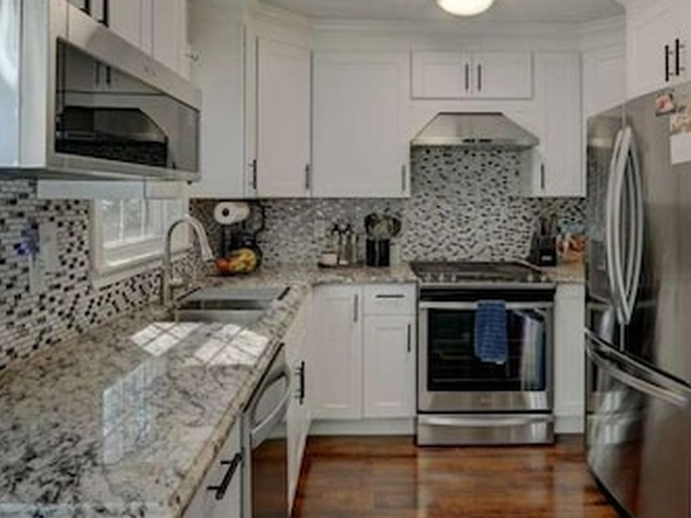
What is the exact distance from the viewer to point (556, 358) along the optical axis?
3338mm

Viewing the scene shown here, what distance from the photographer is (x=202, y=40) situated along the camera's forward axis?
3082mm

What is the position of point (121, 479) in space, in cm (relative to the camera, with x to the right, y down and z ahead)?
(-34, 33, 98)

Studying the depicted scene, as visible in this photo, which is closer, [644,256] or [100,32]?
[100,32]

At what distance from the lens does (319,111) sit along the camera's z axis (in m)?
3.55

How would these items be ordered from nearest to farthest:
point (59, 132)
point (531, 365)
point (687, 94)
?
1. point (59, 132)
2. point (687, 94)
3. point (531, 365)

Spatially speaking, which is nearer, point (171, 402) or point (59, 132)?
point (59, 132)

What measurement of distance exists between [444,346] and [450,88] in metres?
1.54

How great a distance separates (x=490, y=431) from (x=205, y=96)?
2.39 m

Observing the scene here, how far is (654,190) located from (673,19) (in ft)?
2.80

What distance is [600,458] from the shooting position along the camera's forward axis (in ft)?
9.14

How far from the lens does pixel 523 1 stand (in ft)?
9.93

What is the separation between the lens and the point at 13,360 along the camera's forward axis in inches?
62.8

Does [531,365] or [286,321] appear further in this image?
[531,365]

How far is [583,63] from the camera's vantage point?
3488 mm

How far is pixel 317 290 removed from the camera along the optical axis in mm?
3328

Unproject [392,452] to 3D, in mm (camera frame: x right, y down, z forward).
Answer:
(259, 1014, 3312)

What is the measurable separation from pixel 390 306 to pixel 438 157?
44.1 inches

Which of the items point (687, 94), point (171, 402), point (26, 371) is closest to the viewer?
point (171, 402)

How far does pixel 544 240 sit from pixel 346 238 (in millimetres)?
1258

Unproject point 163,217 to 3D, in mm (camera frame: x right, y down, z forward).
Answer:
(-816, -199, 2708)

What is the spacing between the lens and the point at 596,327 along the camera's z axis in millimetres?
2749

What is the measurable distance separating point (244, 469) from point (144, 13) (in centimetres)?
125
